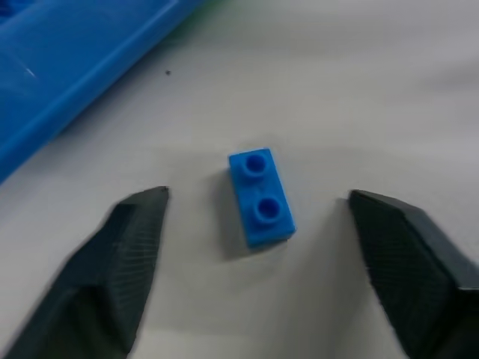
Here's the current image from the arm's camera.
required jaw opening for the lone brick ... 0.6 inches
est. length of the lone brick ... 1.3 inches
